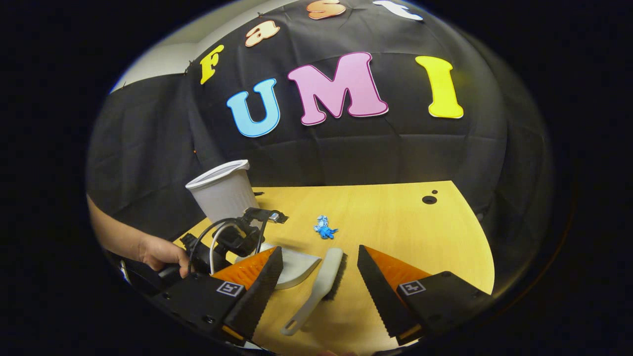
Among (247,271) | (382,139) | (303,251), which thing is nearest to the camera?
(247,271)

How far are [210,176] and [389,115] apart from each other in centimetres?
65.7

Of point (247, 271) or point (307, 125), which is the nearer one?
point (247, 271)

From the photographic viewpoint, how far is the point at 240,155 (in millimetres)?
779

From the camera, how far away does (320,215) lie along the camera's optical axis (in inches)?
18.62

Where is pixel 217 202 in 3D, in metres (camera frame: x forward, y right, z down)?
(0.354, -0.265, 0.063)

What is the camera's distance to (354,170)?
24.05 inches

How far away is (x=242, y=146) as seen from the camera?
0.74 m

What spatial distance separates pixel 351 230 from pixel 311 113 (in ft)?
1.56

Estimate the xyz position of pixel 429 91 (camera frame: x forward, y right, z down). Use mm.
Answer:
(349, 385, -353)

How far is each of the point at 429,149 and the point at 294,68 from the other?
2.033 ft

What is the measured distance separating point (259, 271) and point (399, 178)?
1.970 ft

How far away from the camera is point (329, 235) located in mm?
393

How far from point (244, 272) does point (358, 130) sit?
556 mm

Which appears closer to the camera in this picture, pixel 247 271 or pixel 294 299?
pixel 247 271

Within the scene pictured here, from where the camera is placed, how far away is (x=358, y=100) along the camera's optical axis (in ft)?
1.52

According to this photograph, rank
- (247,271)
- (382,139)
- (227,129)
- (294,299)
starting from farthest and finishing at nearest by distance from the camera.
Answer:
(227,129)
(382,139)
(294,299)
(247,271)

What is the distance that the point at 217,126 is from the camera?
735 millimetres

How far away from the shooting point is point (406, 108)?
419 mm

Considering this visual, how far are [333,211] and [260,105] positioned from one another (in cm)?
59.6

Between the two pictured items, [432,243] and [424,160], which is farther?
[424,160]

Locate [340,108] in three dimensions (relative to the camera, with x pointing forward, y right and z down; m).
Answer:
(0.498, 0.082, -0.293)

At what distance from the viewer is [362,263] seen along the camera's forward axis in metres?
0.12
